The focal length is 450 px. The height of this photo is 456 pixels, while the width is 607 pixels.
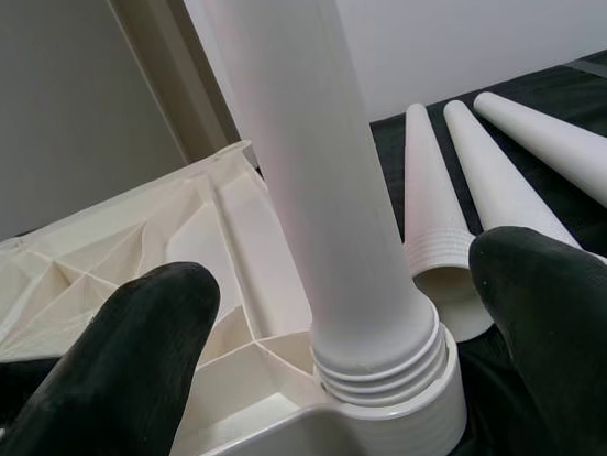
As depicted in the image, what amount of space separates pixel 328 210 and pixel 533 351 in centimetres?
6.9

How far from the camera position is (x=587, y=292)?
0.067m

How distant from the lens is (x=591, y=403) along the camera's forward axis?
6.2cm

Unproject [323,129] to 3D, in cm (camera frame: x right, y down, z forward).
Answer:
(0.6, -2.7, 12.3)

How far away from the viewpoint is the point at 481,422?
0.551 ft

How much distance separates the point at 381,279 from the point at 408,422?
5.0 centimetres

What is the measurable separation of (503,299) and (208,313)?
0.061m

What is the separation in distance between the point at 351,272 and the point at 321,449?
73 mm

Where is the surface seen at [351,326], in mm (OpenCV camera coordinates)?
(16, 33, 148)

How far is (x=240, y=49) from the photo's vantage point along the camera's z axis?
11.9 centimetres

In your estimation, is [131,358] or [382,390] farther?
[382,390]

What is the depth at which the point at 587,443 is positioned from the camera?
64 millimetres

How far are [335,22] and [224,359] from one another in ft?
0.444

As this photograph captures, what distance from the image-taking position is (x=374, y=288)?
0.143 meters

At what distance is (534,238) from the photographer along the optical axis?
8.8 centimetres

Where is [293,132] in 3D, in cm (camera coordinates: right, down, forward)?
(-0.3, -2.6, 12.3)

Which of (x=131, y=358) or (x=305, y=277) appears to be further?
(x=305, y=277)

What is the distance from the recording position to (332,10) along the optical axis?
121 millimetres

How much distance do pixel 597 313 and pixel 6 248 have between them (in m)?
0.492

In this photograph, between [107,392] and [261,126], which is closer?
[107,392]

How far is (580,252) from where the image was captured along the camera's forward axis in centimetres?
7.9
